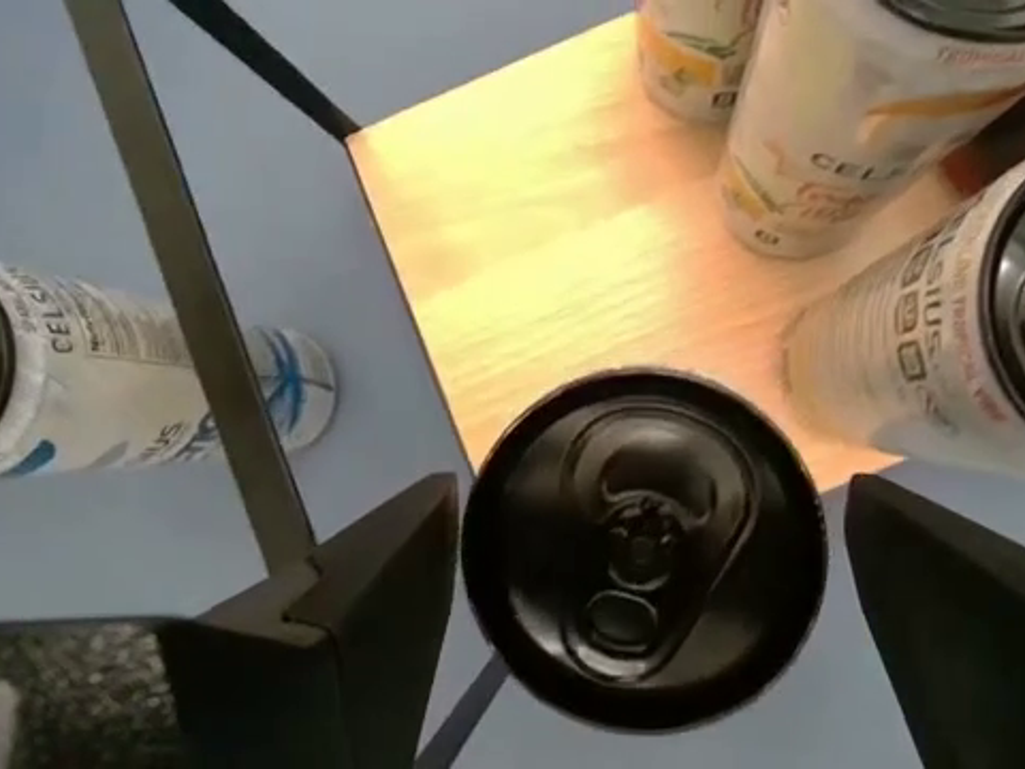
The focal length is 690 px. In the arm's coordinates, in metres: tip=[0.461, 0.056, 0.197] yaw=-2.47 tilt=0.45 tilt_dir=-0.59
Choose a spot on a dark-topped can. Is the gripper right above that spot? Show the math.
Dark-topped can: at (643, 543)
Where the gripper would land: (664, 506)
Error right in the picture ~ -0.002 m
Error up in the picture ~ -0.005 m
Picture right, in the arm's axes = (cos(yaw), sin(yaw)) = (cos(-2.47), sin(-2.47)) = (-0.783, -0.622)
Picture up, in the arm's axes = (-sin(yaw), cos(yaw)) = (0.622, -0.783)
Move = error right * picture right + error up * picture up = -0.002 * (-0.783, -0.622) + (-0.005) * (0.622, -0.783) = (-0.002, 0.005) m
Target = tip + move = (0.461, 0.056) + (-0.002, 0.005) = (0.459, 0.061) m
Distance to move = sqrt((-0.002)**2 + 0.005**2) = 0.005 m
Lined up (within 0.02 m)? 0.005 < 0.02, so yes
